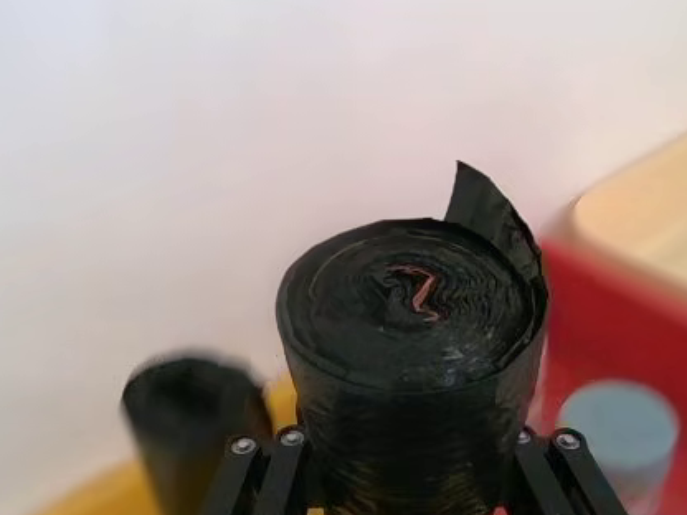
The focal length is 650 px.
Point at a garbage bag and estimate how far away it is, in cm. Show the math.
Position in the image: (410, 345)
Opposite edges: (295, 380), (544, 323)
Apparent size = √((544 - 295)² + (380 - 323)²) = 255 px
Actual size ≈ 4.7 cm
Distance = focal length · actual size / apparent size = 650 · 4.7 / 255 = 12.0 cm
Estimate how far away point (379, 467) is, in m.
0.128
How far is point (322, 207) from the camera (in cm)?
33.1
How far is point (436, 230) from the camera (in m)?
0.138
